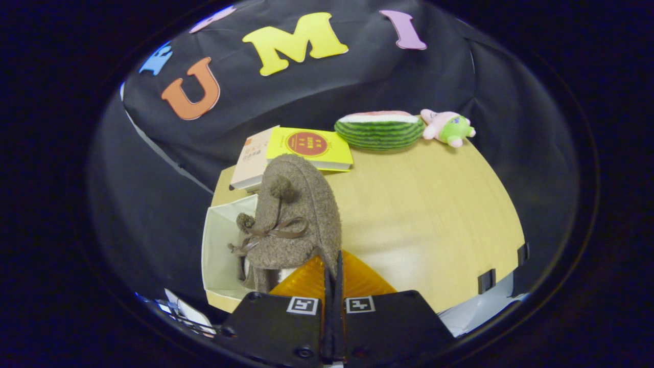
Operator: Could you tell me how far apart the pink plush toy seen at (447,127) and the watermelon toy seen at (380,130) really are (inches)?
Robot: approximately 8.9 in
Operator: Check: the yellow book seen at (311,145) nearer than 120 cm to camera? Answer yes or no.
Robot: yes
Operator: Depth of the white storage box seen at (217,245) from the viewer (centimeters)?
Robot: approximately 33.3 cm
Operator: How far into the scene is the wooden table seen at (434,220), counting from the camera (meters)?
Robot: approximately 0.356 m
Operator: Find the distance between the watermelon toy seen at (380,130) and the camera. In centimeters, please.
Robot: approximately 44.7 cm
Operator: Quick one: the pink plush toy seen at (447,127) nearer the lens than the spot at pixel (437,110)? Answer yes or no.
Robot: yes
